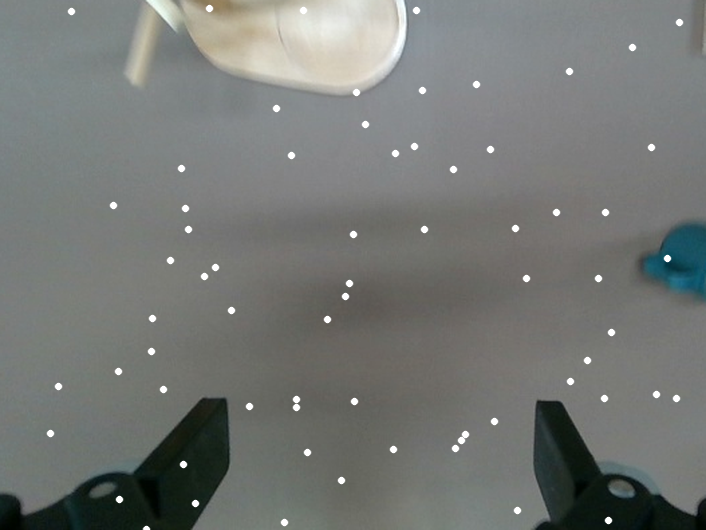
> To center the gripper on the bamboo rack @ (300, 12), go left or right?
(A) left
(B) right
A
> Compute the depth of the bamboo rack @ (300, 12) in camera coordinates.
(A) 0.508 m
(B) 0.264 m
A
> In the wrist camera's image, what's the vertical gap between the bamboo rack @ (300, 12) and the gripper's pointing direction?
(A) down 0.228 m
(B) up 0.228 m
B
